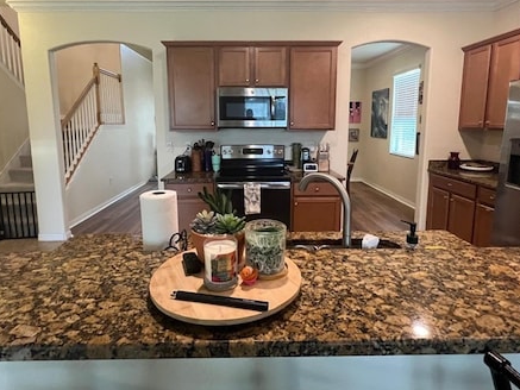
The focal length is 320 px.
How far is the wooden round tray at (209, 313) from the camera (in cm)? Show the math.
Endpoints: (148, 287), (299, 293)
Real span: about 38.7 cm
Apparent span = sqrt((299 - 148)^2 + (293 - 287)^2) = 151 px
Distance from the camera = focal length * real span / apparent span = 320 * 38.7 / 151 = 82.0 cm
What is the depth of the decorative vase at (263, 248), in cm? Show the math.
Endpoints: (265, 219), (265, 277)
Real span: about 16.5 cm
Apparent span = 277 - 219 = 58 px
Distance from the camera = focal length * real span / apparent span = 320 * 16.5 / 58 = 91.0 cm
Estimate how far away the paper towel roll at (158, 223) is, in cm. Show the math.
Endpoints: (157, 189), (161, 249)
Real span: about 22.4 cm
Apparent span = sqrt((161 - 157)^2 + (249 - 189)^2) = 60 px
Distance from the camera = focal length * real span / apparent span = 320 * 22.4 / 60 = 119.5 cm
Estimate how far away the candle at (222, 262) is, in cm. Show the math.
Endpoints: (219, 239), (220, 291)
Real span: about 13.6 cm
Apparent span = sqrt((220 - 219)^2 + (291 - 239)^2) = 52 px
Distance from the camera = focal length * real span / apparent span = 320 * 13.6 / 52 = 83.7 cm
